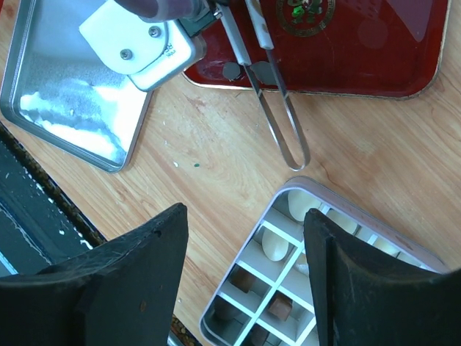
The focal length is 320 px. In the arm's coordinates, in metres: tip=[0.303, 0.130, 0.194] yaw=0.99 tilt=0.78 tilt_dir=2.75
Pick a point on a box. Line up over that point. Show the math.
Box: at (383, 236)
Where the gripper would land: (286, 172)
Offset right in the image: about 0.087 m
Offset up in the image: about -0.047 m
Image right, in the arm's axes = (cos(yaw), sin(yaw)) = (cos(0.99), sin(0.99)) = (0.549, 0.836)
Image up, in the arm's axes = (-sin(yaw), cos(yaw)) = (-0.836, 0.549)
Move = offset right * image right + offset up * image up = 0.087 * (0.549, 0.836) + (-0.047) * (-0.836, 0.549) = (0.087, 0.047) m
Goal = tip + move = (0.303, 0.130) + (0.087, 0.047) = (0.390, 0.177) m
Distance to move = sqrt(0.087^2 + 0.047^2) = 0.099 m
Lined up already (within 0.02 m)? 0.099 >= 0.02, so no
